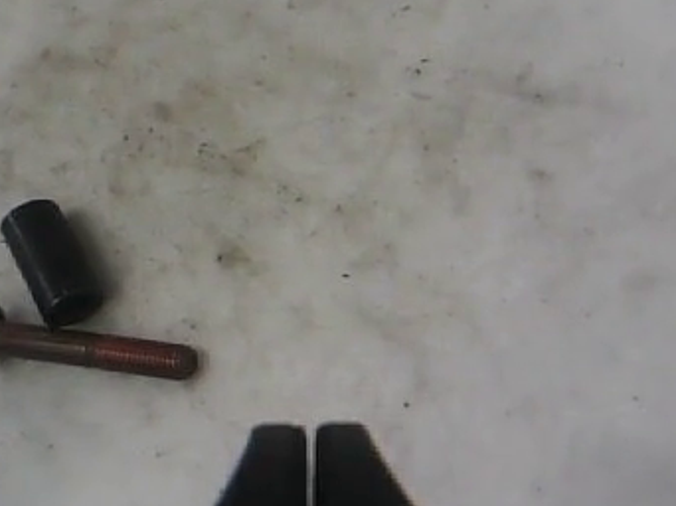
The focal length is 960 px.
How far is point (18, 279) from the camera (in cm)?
29.0
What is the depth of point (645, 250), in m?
0.228
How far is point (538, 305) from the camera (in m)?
0.233
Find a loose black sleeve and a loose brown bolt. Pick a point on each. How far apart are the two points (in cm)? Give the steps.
Loose black sleeve: at (48, 259), depth: about 27.1 cm
Loose brown bolt: at (68, 348), depth: about 26.6 cm
Difference in the image plane: about 2.5 cm
Depth difference = 27.1 - 26.6 = 0.5 cm
Distance = sqrt(difference in the image plane^2 + depth difference^2) = sqrt(2.5^2 + 0.5^2) = 2.5 cm
